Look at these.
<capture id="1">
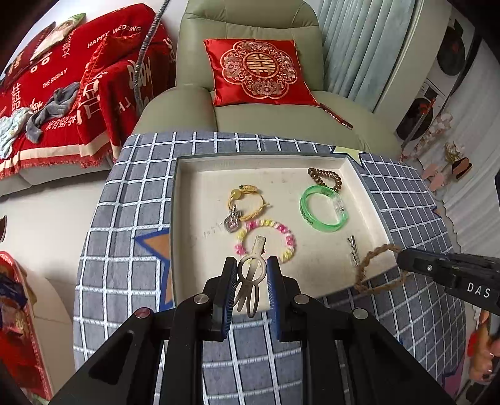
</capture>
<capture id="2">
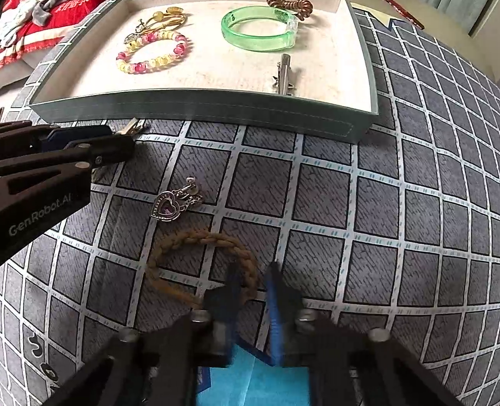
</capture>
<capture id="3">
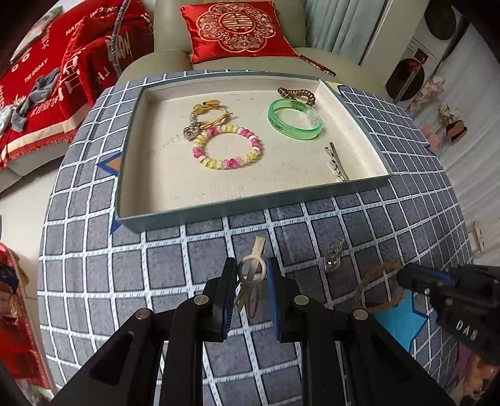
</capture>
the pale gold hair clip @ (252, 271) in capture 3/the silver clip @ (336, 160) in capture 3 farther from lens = silver clip
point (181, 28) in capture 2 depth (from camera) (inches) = 7.6
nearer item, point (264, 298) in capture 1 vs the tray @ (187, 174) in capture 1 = point (264, 298) in capture 1
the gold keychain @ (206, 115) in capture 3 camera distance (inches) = 8.7
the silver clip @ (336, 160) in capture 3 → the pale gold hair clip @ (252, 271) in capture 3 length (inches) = 6.7
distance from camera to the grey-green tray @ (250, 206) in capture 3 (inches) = 6.3
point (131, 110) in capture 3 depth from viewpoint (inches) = 8.8
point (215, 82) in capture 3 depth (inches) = 9.1
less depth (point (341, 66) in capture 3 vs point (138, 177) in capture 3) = point (138, 177) in capture 3
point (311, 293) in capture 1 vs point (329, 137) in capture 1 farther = point (329, 137) in capture 1
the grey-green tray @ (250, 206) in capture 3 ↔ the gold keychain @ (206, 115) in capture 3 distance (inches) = 5.7
